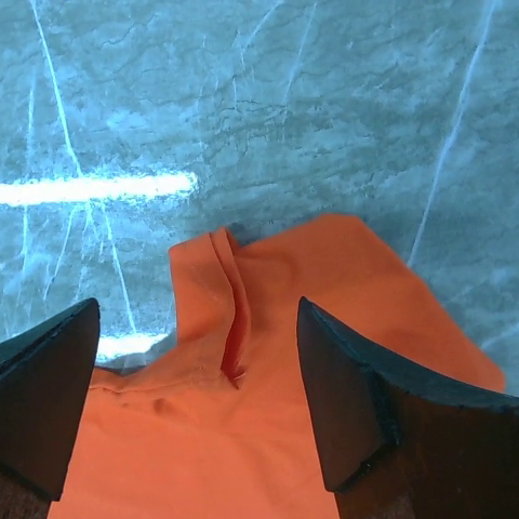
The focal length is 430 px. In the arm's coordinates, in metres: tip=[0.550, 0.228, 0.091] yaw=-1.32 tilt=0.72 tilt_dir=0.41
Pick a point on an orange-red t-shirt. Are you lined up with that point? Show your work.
Orange-red t-shirt: at (200, 435)
Spot straight below the gripper: (215, 279)
Error right in the image ~ -0.011 m
Error up in the image ~ -0.095 m
Image right, in the arm's axes = (cos(yaw), sin(yaw)) = (cos(-1.32), sin(-1.32)) = (0.248, -0.969)
Image up, in the arm's axes = (-sin(yaw), cos(yaw)) = (0.969, 0.248)
Move = error right * image right + error up * image up = -0.011 * (0.248, -0.969) + (-0.095) * (0.969, 0.248) = (-0.095, -0.013) m
Goal = tip + move = (0.550, 0.228) + (-0.095, -0.013) = (0.455, 0.215) m
Distance to move = sqrt((-0.095)**2 + (-0.013)**2) = 0.096 m
Lined up (within 0.02 m)? 0.096 >= 0.02, so no
